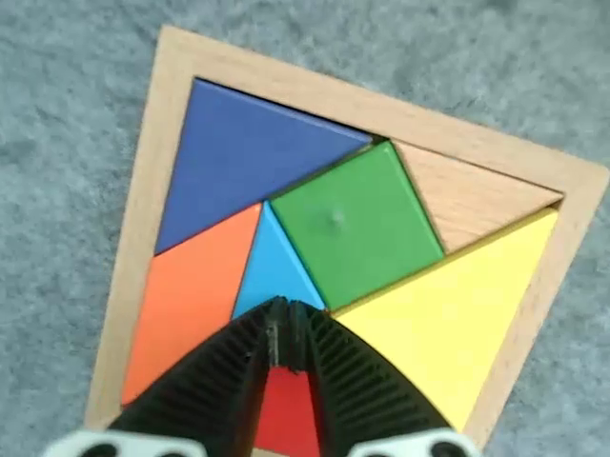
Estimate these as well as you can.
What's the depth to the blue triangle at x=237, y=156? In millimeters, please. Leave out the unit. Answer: 111
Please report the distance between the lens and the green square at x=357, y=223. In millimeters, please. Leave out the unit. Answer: 114
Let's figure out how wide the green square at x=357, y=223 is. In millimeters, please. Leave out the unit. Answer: 34
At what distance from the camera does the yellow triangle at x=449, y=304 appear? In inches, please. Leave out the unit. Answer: 4.7
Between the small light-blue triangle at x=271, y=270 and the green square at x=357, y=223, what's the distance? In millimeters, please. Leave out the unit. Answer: 27
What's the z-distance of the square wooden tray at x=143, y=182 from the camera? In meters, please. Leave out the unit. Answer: 0.113
